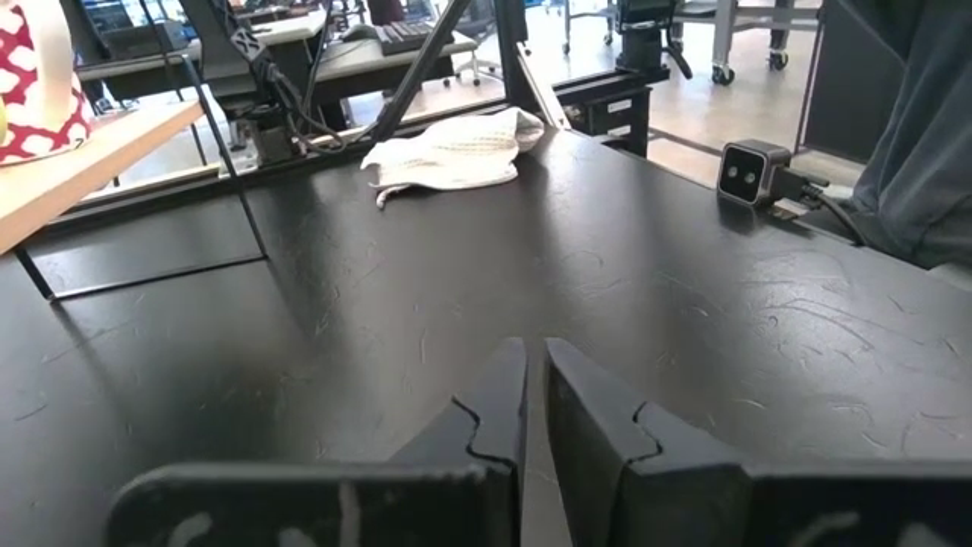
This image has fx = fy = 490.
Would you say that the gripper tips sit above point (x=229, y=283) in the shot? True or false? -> False
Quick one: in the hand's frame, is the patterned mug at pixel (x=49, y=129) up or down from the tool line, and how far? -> 4.0 centimetres up
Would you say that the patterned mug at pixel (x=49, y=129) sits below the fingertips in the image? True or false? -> False
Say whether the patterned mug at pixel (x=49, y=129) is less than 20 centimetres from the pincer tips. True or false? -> False
